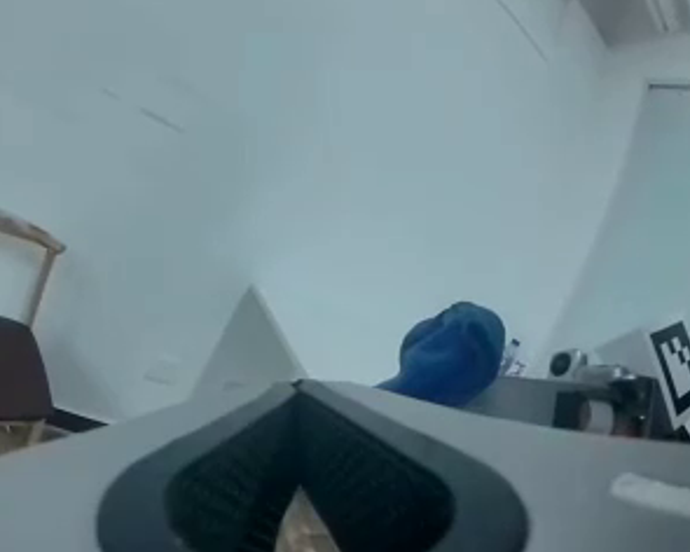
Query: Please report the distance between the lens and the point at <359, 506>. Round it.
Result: around 9 centimetres
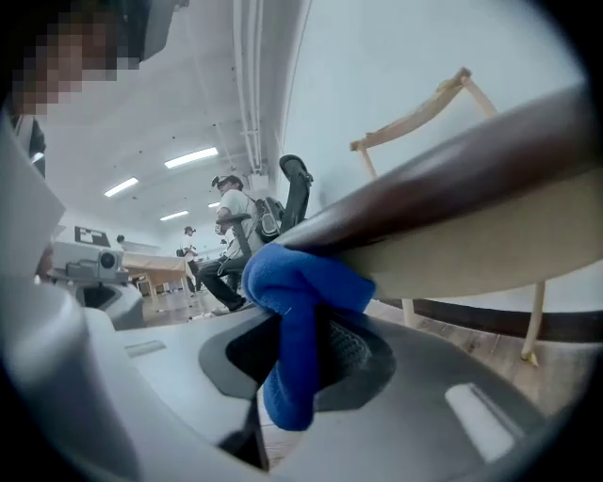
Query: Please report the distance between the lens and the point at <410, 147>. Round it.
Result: around 38 centimetres
